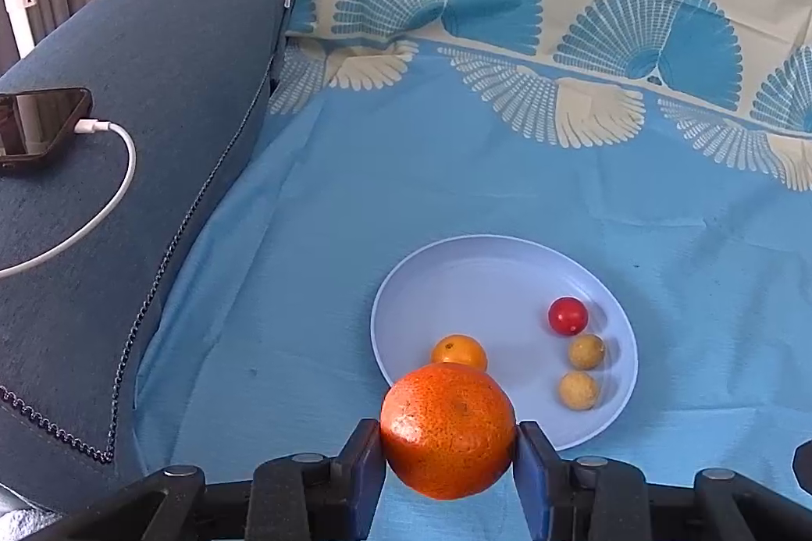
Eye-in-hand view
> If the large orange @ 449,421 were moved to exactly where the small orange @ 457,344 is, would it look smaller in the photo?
yes
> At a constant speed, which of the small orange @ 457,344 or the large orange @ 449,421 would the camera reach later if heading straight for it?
the small orange
